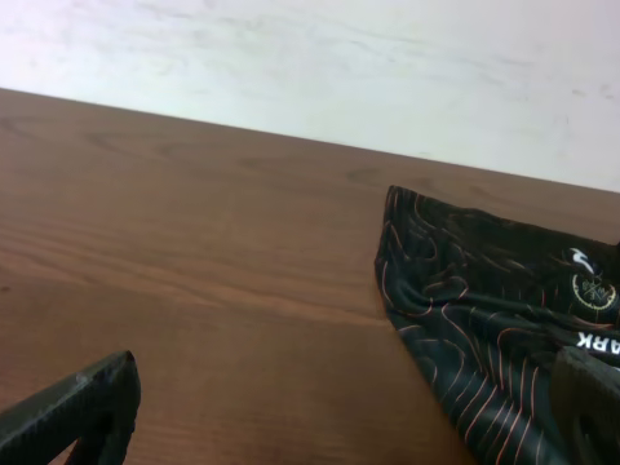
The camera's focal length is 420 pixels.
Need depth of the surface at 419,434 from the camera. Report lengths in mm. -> The depth is 260 mm.
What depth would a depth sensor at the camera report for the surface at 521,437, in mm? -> 241 mm from the camera.
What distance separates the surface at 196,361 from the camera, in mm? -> Estimated at 290 mm.
